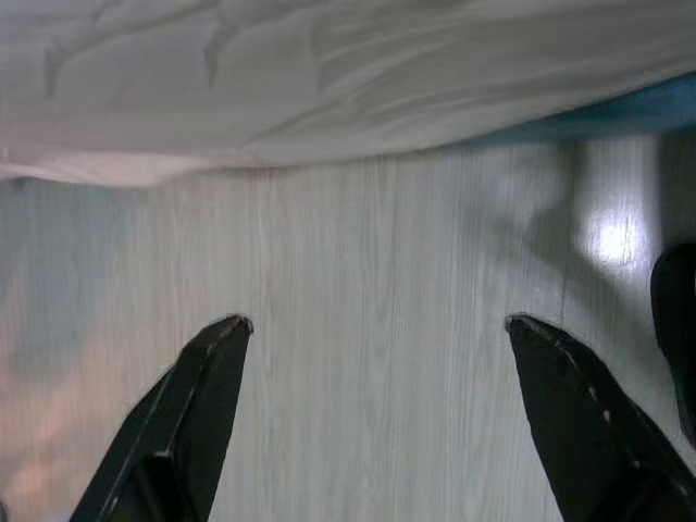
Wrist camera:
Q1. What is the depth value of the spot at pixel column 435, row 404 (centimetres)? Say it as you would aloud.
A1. Fifty-four centimetres.

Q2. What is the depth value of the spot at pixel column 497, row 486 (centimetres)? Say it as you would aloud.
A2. Fifty-one centimetres.

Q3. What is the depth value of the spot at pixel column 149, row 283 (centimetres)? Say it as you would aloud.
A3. Eighty centimetres.

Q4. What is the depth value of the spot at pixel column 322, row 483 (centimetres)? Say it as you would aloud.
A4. Sixty-four centimetres.

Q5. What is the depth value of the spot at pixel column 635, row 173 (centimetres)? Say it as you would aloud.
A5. Forty-two centimetres.

